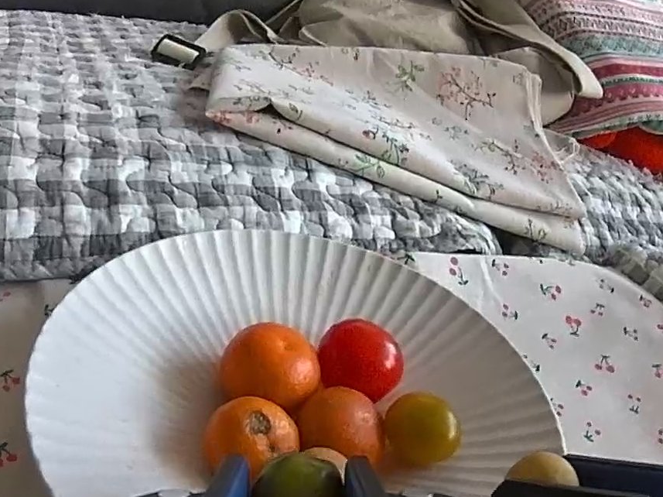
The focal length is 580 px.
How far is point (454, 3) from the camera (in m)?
0.609
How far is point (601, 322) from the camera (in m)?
0.360
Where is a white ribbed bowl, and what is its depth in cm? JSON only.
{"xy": [120, 371], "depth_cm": 22.6}
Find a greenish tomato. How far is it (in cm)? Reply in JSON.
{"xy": [422, 429], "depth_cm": 22.4}
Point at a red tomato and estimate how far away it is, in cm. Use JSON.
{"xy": [361, 357], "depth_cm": 24.3}
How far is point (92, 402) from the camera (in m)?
0.205
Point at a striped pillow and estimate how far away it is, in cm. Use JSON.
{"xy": [615, 38], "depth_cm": 52.4}
